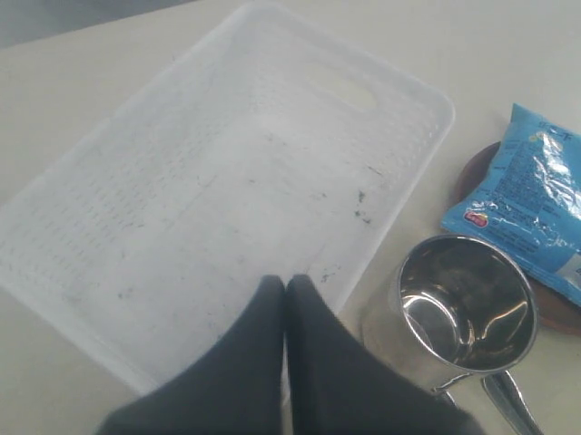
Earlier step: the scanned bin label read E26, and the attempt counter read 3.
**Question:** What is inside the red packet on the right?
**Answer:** The packet is blue, and its contents aren't visible.

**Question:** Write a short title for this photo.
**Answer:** Tabletop with basket and blue packet

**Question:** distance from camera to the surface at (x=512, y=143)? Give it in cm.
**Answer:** 31.7

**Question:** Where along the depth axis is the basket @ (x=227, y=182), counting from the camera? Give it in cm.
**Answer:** 31.6

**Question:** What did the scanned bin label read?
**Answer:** The scanned bin label read E26.

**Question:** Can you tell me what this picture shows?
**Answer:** A dark gripper points over a pale surface holding a white plastic basket, a shiny metal cup and a blue packet on a brown round object.

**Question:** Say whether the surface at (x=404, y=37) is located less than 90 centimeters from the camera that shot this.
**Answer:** yes

